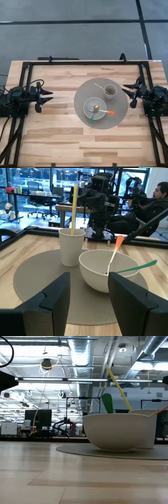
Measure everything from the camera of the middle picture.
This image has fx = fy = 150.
How big is the sideways gap from the hand to the bowl seen at (x=105, y=268), and which way? -> About 2.9 in right, I think.
What is the depth gap between the gripper fingertips and the bowl seen at (x=105, y=268), along the approach direction only? -> Close to 12.1 in.
